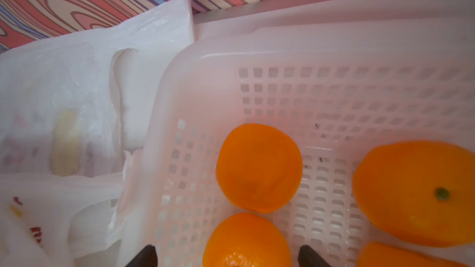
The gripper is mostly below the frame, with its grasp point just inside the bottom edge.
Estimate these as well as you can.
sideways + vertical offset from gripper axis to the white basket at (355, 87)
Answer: 0.086 m to the right; 0.074 m up
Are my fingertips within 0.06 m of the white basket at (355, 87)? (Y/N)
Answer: N
